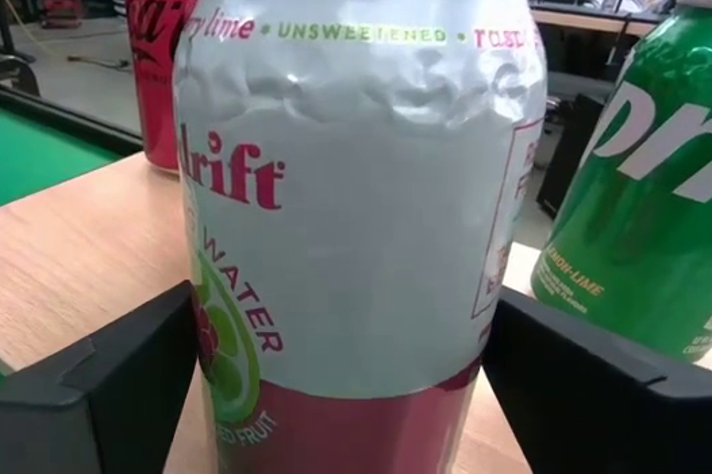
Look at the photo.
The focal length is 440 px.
<question>Trimming a strip off just one side edge, which side, right or left, would you crop to cut out the silver-and-pink can at (339, 219) but keep the green can at (651, 191)?</question>
<answer>Left.</answer>
<question>Would packing the green can at (651, 191) away shrink the tally of items left of the gripper in the camera's view?</question>
<answer>No.</answer>
<question>For which would a laser rangefinder at the camera measure a shorter light flight time: the silver-and-pink can at (339, 219) or the green can at (651, 191)?</question>
<answer>The silver-and-pink can.</answer>
<question>A time-of-flight sensor at the camera times light round trips. Which gives the shorter round trip: the silver-and-pink can at (339, 219) or the green can at (651, 191)?</question>
<answer>The silver-and-pink can.</answer>
